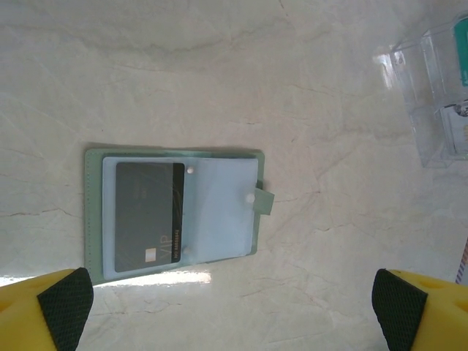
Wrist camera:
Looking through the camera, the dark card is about 22.7 cm away.
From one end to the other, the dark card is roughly 8.4 cm.
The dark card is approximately 5.1 cm in width.
